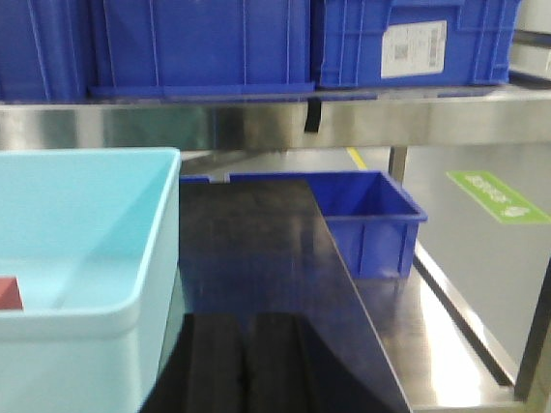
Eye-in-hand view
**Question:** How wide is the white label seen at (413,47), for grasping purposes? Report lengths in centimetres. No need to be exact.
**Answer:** about 9 centimetres

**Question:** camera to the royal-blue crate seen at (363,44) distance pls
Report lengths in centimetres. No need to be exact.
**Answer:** about 74 centimetres

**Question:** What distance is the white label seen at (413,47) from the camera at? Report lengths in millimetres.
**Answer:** about 736 millimetres

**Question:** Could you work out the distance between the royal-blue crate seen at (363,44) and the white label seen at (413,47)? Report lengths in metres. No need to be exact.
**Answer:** about 0.07 metres

